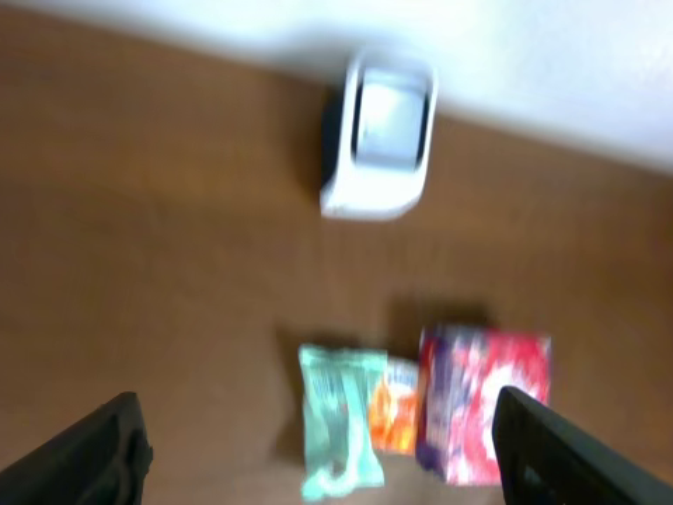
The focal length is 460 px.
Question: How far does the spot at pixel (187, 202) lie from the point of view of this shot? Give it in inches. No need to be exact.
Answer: Looks like 14 inches.

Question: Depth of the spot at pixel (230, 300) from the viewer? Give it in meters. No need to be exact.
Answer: Depth: 0.37 meters.

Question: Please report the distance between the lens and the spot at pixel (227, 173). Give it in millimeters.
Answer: I'd estimate 383 millimeters.

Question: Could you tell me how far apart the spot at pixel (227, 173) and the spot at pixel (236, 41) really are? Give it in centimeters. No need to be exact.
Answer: About 12 centimeters.

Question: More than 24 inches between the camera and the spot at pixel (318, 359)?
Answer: nope

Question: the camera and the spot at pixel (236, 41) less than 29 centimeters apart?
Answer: nope

